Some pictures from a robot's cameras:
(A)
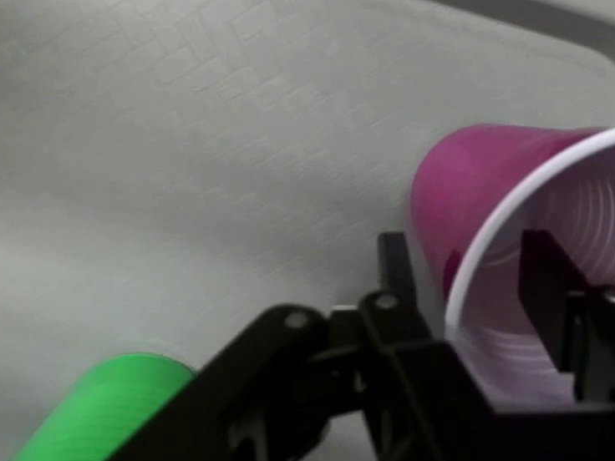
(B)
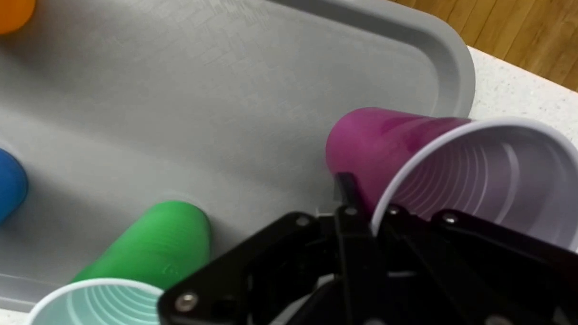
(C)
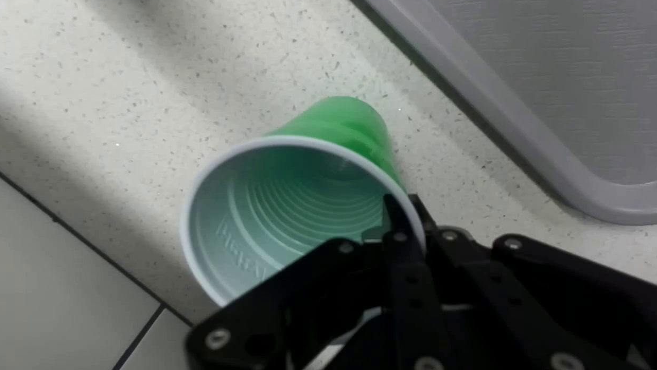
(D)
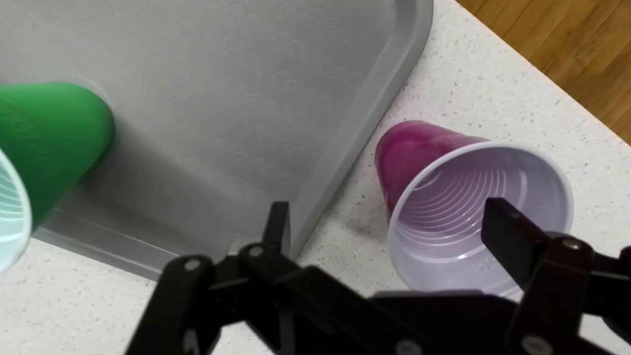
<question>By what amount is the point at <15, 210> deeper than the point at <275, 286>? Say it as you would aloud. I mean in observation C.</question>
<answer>Nine inches</answer>
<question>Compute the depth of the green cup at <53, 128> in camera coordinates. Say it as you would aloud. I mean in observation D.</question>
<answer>Seven inches</answer>
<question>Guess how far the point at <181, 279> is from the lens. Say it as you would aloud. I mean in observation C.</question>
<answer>Fourteen inches</answer>
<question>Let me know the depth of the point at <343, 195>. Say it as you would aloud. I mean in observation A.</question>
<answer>Nine inches</answer>
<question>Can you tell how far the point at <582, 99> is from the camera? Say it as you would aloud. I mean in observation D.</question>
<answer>Forty-eight inches</answer>
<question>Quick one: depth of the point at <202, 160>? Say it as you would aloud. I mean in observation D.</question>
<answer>Eleven inches</answer>
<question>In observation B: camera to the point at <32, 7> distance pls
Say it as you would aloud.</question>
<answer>Nine inches</answer>
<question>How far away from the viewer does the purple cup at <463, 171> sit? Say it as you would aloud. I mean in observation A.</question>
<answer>Seven inches</answer>
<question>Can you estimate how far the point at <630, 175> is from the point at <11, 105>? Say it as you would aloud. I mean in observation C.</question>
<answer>Seventeen inches</answer>
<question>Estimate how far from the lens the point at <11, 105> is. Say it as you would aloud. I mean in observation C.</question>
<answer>Twelve inches</answer>
